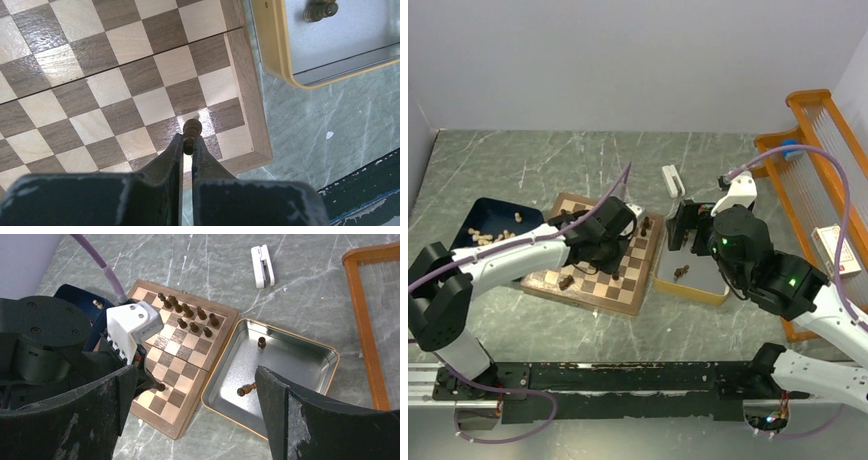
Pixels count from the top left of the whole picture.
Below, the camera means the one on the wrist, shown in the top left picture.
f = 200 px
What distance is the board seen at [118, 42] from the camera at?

16.6 centimetres from the camera.

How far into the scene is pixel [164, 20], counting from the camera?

Around 16.3 centimetres.

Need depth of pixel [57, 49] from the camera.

It's 16.3 centimetres away.

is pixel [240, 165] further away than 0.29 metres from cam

No.

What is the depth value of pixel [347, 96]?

Roughly 23.0 centimetres.

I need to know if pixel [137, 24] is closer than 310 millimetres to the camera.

Yes.

